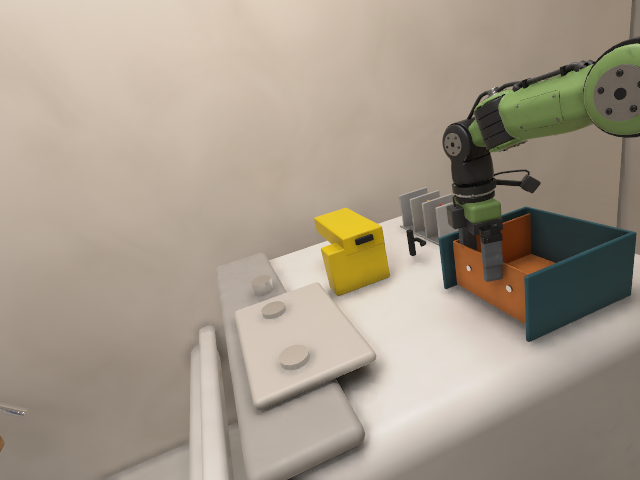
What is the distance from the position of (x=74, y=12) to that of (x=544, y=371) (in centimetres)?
140.0

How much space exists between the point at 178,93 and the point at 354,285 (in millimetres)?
833

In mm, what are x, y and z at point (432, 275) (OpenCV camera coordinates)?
(258, 82, 846)

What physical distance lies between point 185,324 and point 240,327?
751mm

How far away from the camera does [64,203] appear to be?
1147mm

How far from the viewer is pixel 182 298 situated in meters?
1.347

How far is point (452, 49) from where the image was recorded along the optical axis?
1.407 metres

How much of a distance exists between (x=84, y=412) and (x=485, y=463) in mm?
1406

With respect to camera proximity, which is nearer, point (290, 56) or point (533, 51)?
point (290, 56)

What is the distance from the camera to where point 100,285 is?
4.089 ft

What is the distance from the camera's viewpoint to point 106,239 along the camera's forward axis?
121.3cm

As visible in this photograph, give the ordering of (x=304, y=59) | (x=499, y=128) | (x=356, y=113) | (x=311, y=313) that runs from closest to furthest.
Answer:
(x=499, y=128) < (x=311, y=313) < (x=304, y=59) < (x=356, y=113)

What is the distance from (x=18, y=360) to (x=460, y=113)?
6.051 feet

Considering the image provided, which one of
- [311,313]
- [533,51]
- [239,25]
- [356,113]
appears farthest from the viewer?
[533,51]

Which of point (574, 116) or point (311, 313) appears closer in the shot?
point (574, 116)

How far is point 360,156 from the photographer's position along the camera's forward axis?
1410mm

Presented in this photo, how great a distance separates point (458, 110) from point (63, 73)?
1.367m

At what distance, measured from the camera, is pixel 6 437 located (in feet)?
4.225

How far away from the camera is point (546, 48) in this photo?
153.6 cm

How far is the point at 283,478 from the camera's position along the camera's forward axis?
1.477 feet

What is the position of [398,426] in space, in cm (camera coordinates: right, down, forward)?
(10.7, 25.5, 50.3)

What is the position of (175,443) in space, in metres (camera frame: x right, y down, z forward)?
(-0.590, 0.831, 1.504)

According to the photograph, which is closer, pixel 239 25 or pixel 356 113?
pixel 239 25
